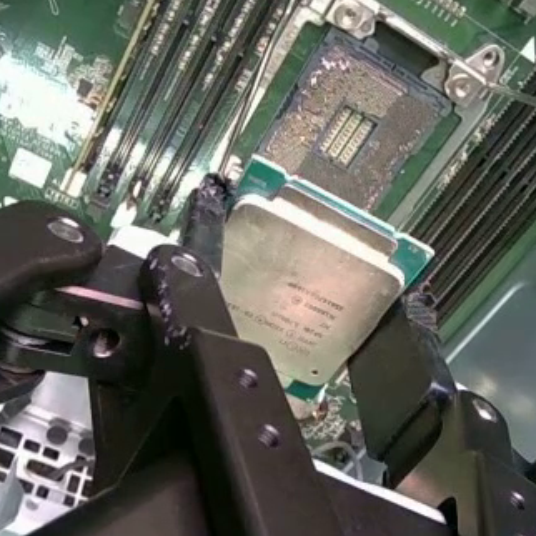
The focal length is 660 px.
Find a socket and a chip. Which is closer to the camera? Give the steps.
Socket: at (360, 114), depth ≈ 23.2 cm
Chip: at (310, 302), depth ≈ 15.8 cm
Depths: 15.8 < 23.2
Closer to the camera: chip
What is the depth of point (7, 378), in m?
0.107
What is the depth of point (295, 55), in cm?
22.0
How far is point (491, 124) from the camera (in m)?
0.235
